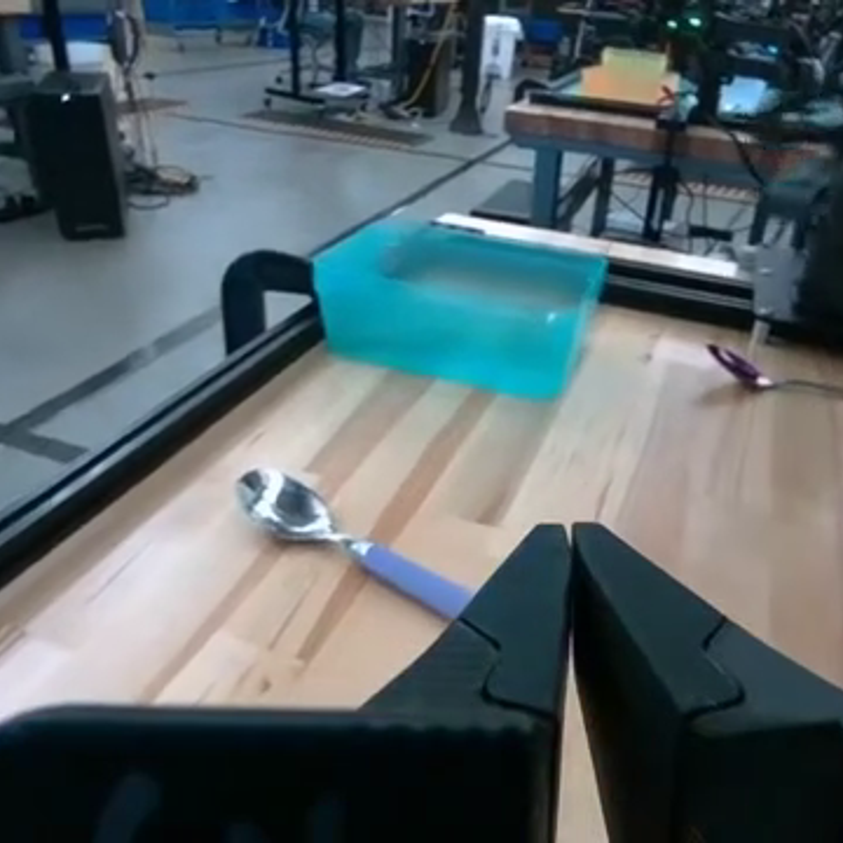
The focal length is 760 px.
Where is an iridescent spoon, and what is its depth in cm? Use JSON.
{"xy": [284, 504], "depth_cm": 36.9}
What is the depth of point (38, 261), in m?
2.843
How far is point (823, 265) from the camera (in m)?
0.622
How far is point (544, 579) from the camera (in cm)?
8.4
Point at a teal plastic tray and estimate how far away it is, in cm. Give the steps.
Pixel: (457, 305)
Endpoints: (317, 280), (587, 331)
Apparent size = sqrt((587 - 317)^2 + (331 - 280)^2) = 275 px
Real size ≈ 18.4 cm
Distance = focal length * real size / apparent size = 760 * 18.4 / 275 = 50.9 cm
